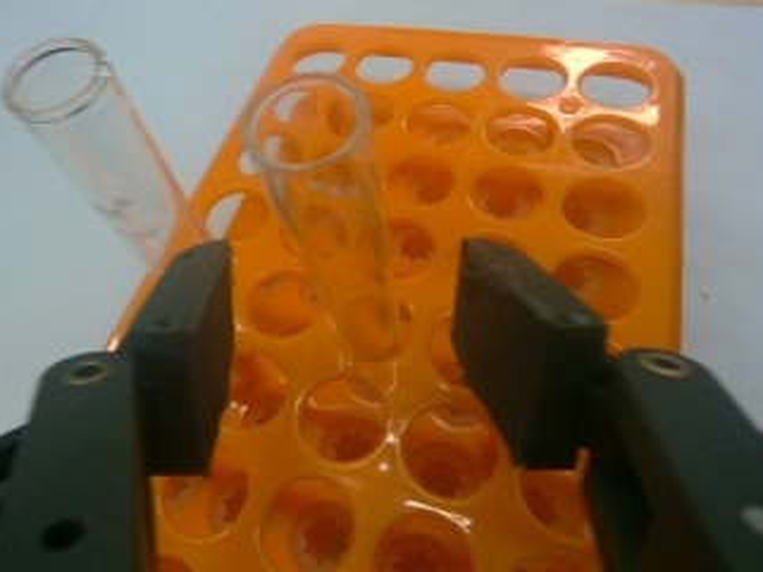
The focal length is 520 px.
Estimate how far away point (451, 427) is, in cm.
10.8
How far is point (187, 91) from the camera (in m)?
0.255
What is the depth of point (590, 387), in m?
0.072
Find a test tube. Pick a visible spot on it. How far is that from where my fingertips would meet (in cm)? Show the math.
Where the fingertips would meet: pixel (347, 325), depth ≈ 11.2 cm
Test tube: pixel (63, 91), depth ≈ 7.3 cm
Forward = object depth - fingertip depth = 7.3 - 11.2 = -3.9 cm
Right of the fingertips ≈ -4.3 cm
Down from the fingertips ≈ -3.6 cm
Straight-line distance = √(forward² + right² + down²) = √((-3.9)² + (-4.3)² + (-3.6)²) = 6.8 cm
